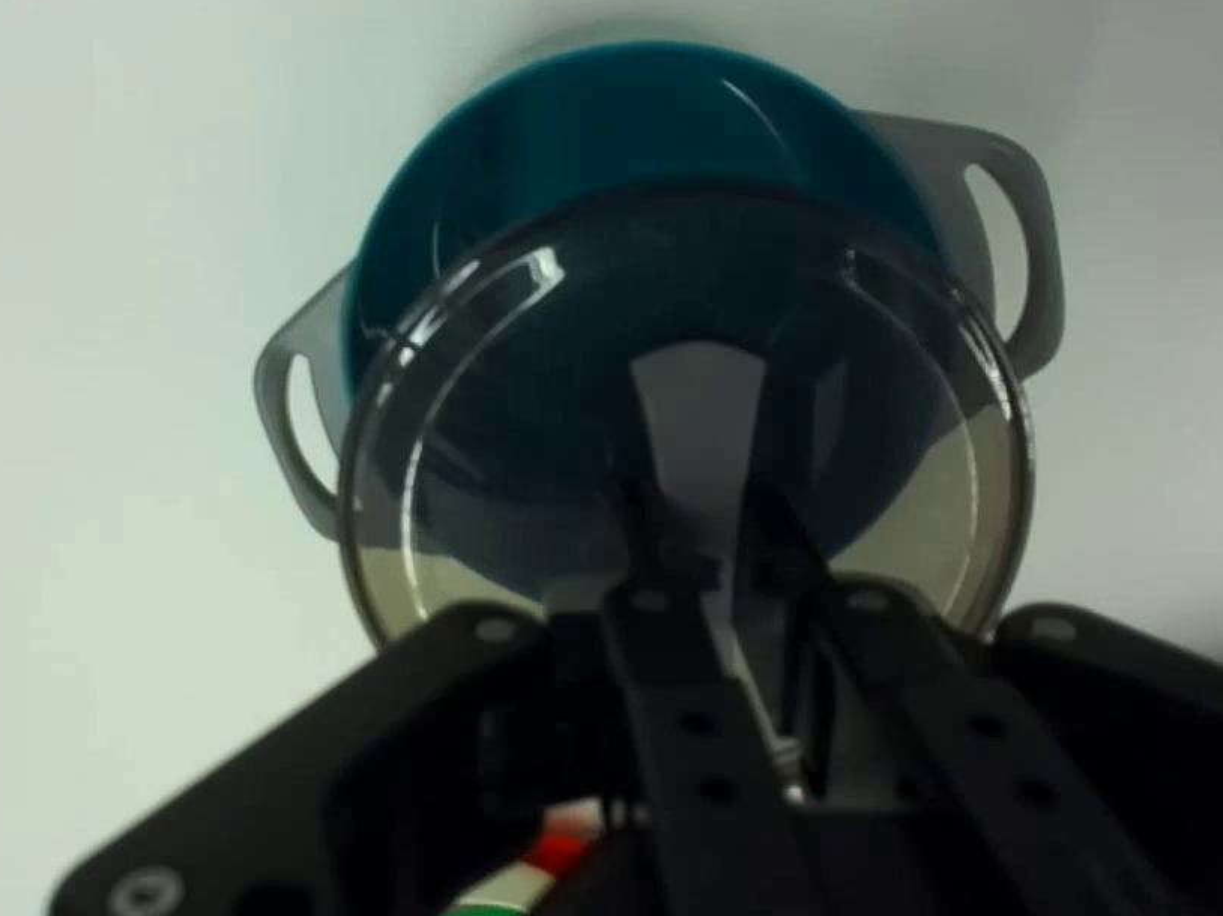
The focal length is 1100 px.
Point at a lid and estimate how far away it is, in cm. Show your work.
Position in the image: (694, 346)
Endpoints: (352, 418), (1020, 401)
Size in the image = sqrt((1020 - 352)^2 + (418 - 401)^2) = 668 px
Real size ≈ 10.5 cm
Distance from the camera = focal length * real size / size in the image = 1100 * 10.5 / 668 = 17.3 cm
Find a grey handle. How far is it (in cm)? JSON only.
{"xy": [941, 146], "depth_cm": 18.7}
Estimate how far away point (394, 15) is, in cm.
26.1
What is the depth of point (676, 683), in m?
0.105
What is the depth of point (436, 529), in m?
0.181
